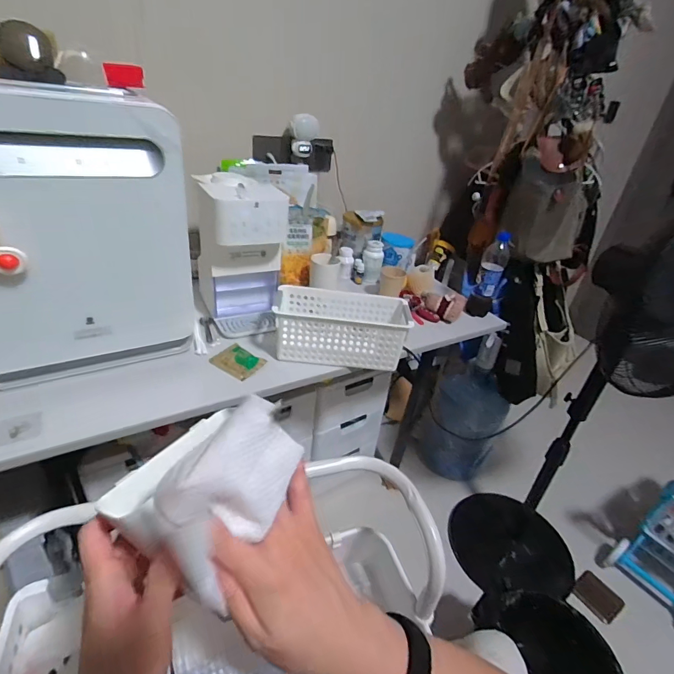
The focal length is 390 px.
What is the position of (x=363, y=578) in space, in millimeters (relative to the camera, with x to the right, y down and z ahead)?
(35, 313, 512)

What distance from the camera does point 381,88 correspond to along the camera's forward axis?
1296 millimetres

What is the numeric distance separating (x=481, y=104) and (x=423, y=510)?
1.207 m

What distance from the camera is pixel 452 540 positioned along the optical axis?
1.384 m

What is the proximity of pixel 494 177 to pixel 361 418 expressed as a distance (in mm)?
833

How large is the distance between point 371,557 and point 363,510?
0.676 meters

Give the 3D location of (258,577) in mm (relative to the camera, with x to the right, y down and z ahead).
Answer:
(-49, 150, 246)

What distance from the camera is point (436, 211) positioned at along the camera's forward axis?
1497mm

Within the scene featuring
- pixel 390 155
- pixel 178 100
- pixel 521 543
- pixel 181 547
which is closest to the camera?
pixel 181 547

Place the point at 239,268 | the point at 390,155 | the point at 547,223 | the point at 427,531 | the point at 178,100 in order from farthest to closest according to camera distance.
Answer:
the point at 390,155, the point at 547,223, the point at 178,100, the point at 239,268, the point at 427,531

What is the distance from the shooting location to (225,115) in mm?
1015

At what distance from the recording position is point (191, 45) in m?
0.910

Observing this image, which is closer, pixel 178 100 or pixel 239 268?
pixel 239 268

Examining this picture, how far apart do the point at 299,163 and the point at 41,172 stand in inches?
27.39

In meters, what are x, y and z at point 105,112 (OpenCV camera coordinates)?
(-0.308, -0.298, 0.524)

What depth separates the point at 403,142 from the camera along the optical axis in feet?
4.503

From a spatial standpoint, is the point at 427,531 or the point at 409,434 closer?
the point at 427,531

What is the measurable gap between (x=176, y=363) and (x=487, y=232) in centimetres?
96.2

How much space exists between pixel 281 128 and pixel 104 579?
1.092 meters

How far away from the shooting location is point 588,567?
125.3 cm

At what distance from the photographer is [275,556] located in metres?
0.255

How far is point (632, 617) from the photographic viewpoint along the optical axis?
118.0 cm

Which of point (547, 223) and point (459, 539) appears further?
point (459, 539)
